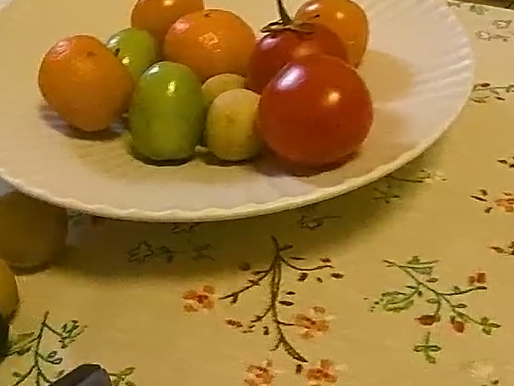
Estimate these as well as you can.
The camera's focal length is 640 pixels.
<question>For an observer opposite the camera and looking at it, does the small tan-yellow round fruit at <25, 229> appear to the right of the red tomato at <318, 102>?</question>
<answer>yes</answer>
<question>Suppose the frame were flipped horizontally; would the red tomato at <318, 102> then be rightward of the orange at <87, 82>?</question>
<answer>no</answer>
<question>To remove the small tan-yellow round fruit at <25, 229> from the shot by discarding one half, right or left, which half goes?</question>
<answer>left</answer>
